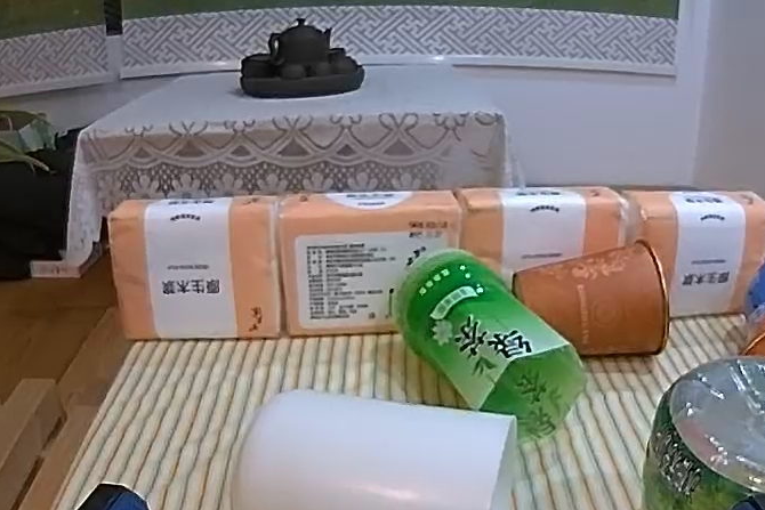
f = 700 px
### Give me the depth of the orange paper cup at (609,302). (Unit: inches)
15.9 inches

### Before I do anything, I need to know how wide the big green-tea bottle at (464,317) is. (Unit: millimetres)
54 millimetres

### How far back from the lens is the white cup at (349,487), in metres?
0.230 metres

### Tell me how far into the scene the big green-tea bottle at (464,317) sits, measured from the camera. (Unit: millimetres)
363 millimetres

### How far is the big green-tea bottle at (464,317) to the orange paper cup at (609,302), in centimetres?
9.7 centimetres

